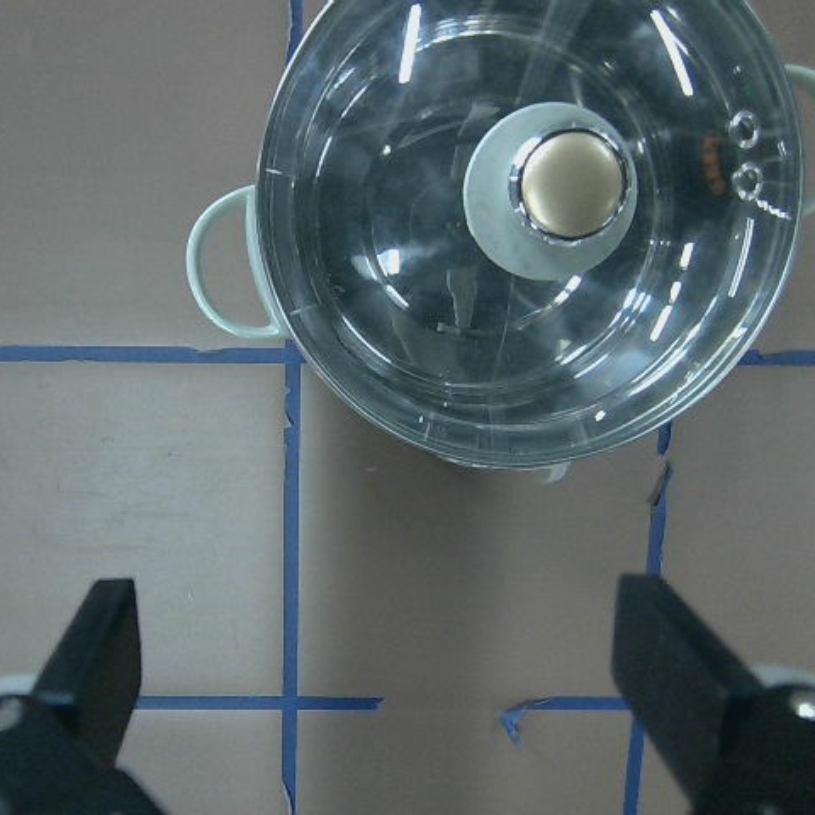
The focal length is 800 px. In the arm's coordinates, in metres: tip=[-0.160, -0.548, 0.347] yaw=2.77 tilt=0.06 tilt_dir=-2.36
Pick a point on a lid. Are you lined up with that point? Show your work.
Lid: at (528, 211)
Spot straight below the gripper: (334, 386)
Offset right in the image ~ 0.069 m
Offset up in the image ~ 0.088 m
Image right, in the arm's axes = (cos(yaw), sin(yaw)) = (cos(2.77), sin(2.77)) = (-0.932, 0.363)
Image up, in the arm's axes = (-sin(yaw), cos(yaw)) = (-0.363, -0.932)
Move = offset right * image right + offset up * image up = 0.069 * (-0.932, 0.363) + 0.088 * (-0.363, -0.932) = (-0.096, -0.057) m
Target = tip + move = (-0.160, -0.548) + (-0.096, -0.057) = (-0.256, -0.605) m
Length of the move = sqrt((-0.096)**2 + (-0.057)**2) = 0.112 m
Lined up (within 0.02 m)? 0.112 >= 0.02, so no
